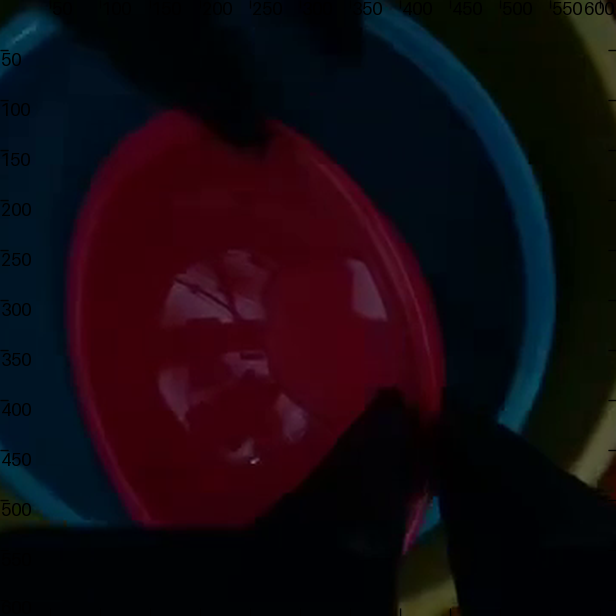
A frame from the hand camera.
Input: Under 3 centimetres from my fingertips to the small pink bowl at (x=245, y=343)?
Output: Nope.
